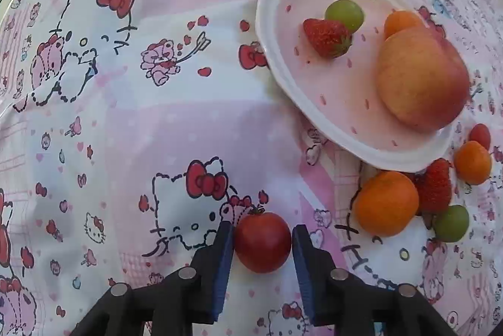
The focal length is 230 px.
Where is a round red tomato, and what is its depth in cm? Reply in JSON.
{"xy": [262, 248], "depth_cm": 11.0}
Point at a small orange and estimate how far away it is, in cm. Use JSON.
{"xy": [401, 22], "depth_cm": 14.1}
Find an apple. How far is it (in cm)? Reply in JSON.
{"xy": [423, 78], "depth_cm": 11.1}
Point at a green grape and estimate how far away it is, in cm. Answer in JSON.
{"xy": [345, 14], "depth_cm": 14.2}
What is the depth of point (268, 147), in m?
0.133
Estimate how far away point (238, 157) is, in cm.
12.5
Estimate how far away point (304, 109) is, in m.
0.123
